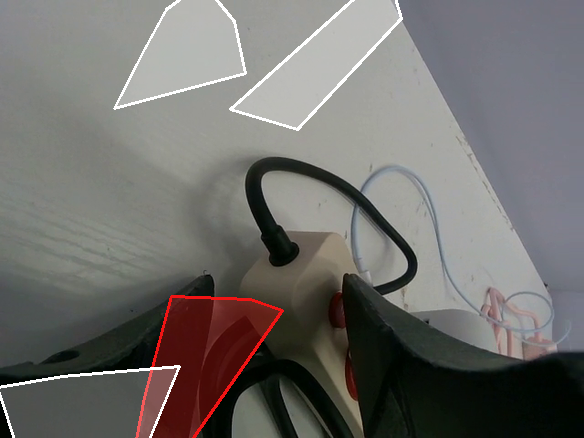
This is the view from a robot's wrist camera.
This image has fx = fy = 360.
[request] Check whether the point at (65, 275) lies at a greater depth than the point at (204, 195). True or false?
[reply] false
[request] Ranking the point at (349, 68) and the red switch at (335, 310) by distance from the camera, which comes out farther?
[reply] the point at (349, 68)
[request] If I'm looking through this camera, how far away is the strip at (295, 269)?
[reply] 13.5 centimetres
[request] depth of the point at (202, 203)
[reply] 15.4 centimetres
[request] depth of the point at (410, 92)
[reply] 32.5 centimetres
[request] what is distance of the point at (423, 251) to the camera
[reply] 32.7 centimetres
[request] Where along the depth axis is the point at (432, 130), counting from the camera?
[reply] 36.3 centimetres
